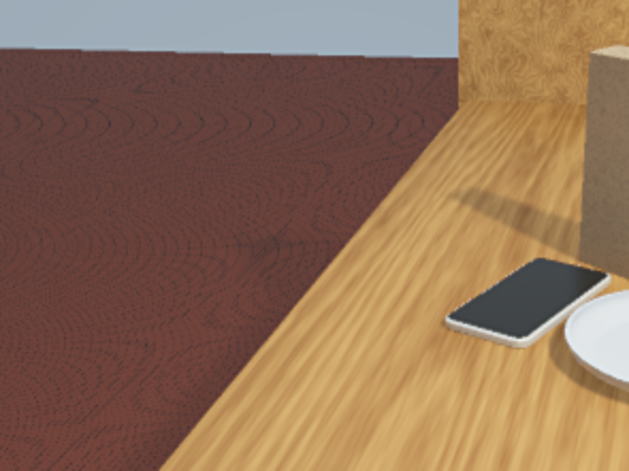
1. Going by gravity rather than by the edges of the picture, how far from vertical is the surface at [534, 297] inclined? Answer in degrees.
90
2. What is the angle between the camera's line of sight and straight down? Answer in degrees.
69
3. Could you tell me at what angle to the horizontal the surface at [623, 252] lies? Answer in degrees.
90
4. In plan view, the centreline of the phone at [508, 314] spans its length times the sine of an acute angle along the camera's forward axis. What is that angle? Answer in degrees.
50
